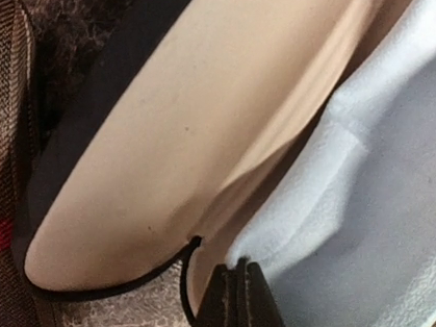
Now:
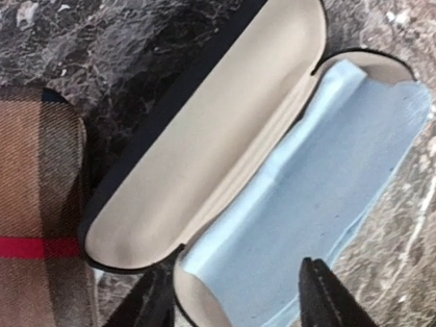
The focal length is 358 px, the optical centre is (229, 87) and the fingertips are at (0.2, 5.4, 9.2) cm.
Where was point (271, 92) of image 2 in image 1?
out of view
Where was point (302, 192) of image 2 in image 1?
[399, 154]
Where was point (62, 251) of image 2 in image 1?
out of view
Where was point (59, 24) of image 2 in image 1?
out of view
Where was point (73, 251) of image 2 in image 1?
[5, 242]
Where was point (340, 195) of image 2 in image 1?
out of view
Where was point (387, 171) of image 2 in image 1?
out of view
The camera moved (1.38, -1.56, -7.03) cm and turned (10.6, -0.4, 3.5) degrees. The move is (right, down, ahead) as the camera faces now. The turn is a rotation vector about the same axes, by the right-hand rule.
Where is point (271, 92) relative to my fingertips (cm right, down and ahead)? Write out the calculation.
In image 1: out of view, so can't triangulate
Depth by eye ≈ 17.4 cm
Right of the camera = (x − centre x) × depth / focal length = (271 − 229) × 17.4 / 358 = 2.0 cm
Down from the camera = (y − centre y) × depth / focal length = (92 − 87) × 17.4 / 358 = 0.2 cm
From the fingertips = (right, down, depth) − fingertips = (2.0, 0.2, 17.4) − (0.2, 5.4, 9.2) = (1.8, -5.2, 8.2) cm
Between the fingers? no
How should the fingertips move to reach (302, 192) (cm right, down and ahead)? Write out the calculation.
In image 1: (399, 154)
Lens distortion: significant, but it mostly cancels in the depth
Without the rotation = (399, 154) rotated by (-10.6, 0.4, -3.5) degrees = (417, 215)
Shift in x = 417 − 302 = 115 px
Pixels from centre = 417 − 229 = 188 px
Depth = (focal length × move right − pixels from centre × move ahead) / shift = (358 × 1.38 − 188 × (-7.03)) / 115 = (494.04 − (-1321.64)) / 115 = 1815.68 / 115 = 15.8 cm
Right of the camera ≈ 3.3 cm
Down from the camera ≈ 4.8 cm
From the fingertips = (right, down, depth) − fingertips = (3.3, 4.8, 15.8) − (0.2, 5.4, 9.2) = (3.1, -0.6, 6.6) cm
Between the fingers? no
